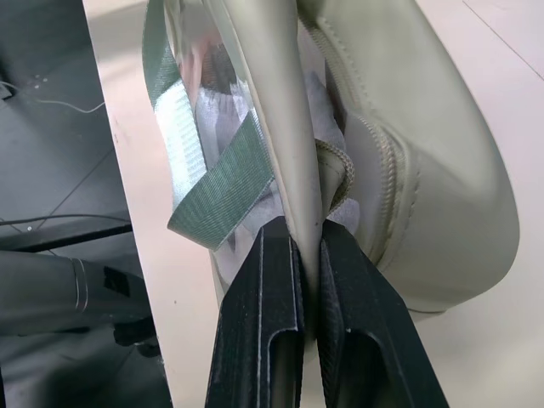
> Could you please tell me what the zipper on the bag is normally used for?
Opening and closing the bag
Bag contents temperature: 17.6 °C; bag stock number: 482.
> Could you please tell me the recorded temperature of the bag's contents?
17.6 °C
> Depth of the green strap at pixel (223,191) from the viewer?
Looks like 4.7 in.
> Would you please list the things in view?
In view are a pale bag with a zipper, a green strap, black gripper jaws, a light tabletop, a dark floor with cables, and a grey object at the left edge.
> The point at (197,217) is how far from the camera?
Roughly 5.2 in.
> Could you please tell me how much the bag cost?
I'm sorry, but the price of the bag can't be told from this photo.
